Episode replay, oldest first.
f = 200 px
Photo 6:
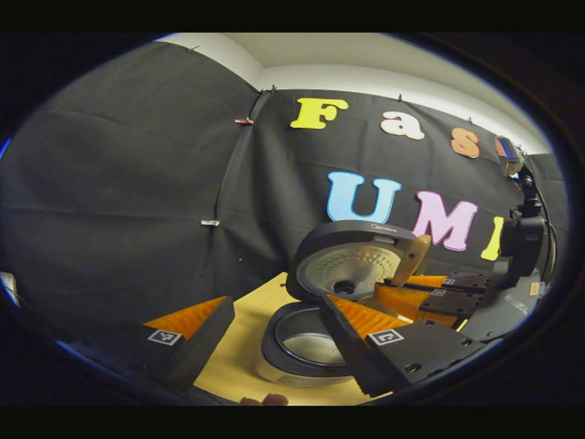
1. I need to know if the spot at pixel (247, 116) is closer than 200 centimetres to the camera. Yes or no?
Yes.
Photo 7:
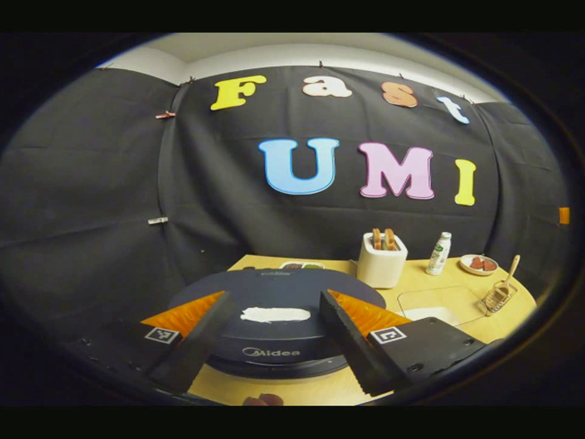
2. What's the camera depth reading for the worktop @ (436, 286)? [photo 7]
Roughly 49.5 centimetres.
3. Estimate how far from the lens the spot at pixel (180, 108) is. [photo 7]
Roughly 74.5 centimetres.
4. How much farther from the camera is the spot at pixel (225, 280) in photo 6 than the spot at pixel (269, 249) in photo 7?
16.0 centimetres.
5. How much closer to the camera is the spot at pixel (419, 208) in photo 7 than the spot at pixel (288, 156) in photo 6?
19.1 centimetres.
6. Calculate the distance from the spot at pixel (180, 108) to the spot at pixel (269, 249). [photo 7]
Roughly 96.5 centimetres.
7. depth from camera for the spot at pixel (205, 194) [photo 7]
Roughly 84.6 centimetres.
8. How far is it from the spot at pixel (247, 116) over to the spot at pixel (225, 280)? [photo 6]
Roughly 113.0 centimetres.
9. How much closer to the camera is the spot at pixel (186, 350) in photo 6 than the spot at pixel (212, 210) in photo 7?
80.6 centimetres.
